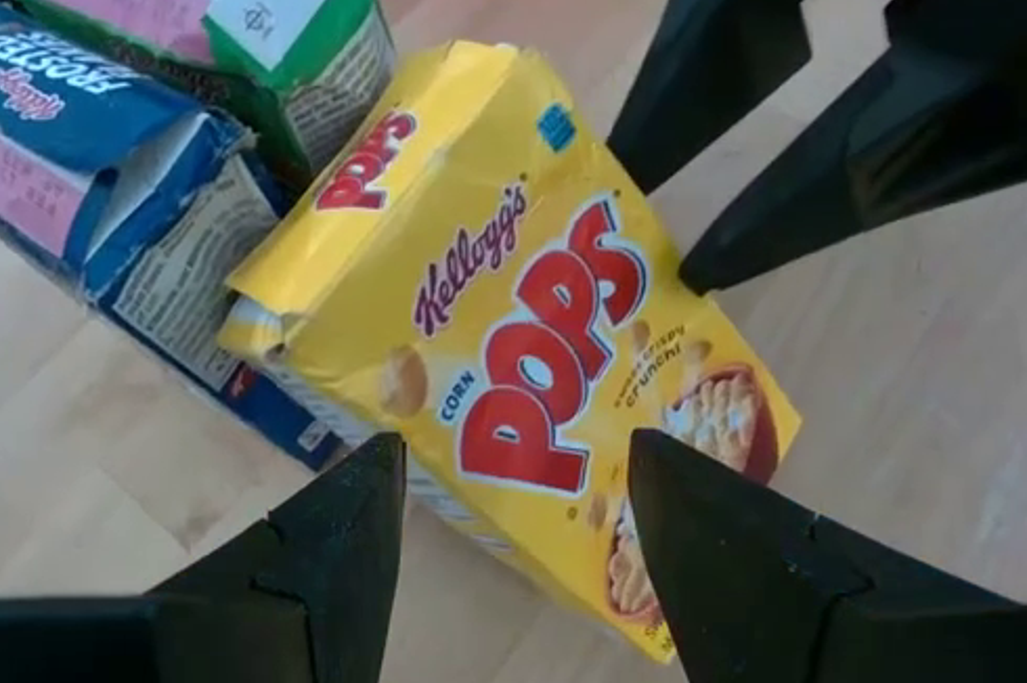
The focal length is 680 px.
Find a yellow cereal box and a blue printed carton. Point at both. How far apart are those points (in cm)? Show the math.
Yellow cereal box: pixel (470, 311), depth: about 12.4 cm
Blue printed carton: pixel (112, 179), depth: about 12.3 cm
Gap in the image plane: about 7.0 cm
Depth gap = 12.4 - 12.3 = 0.1 cm
Distance = sqrt(gap in the image plane^2 + depth gap^2) = sqrt(7.0^2 + 0.1^2) = 7.0 cm
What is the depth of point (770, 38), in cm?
16.5
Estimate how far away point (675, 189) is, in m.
0.24
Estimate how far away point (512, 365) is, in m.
0.13
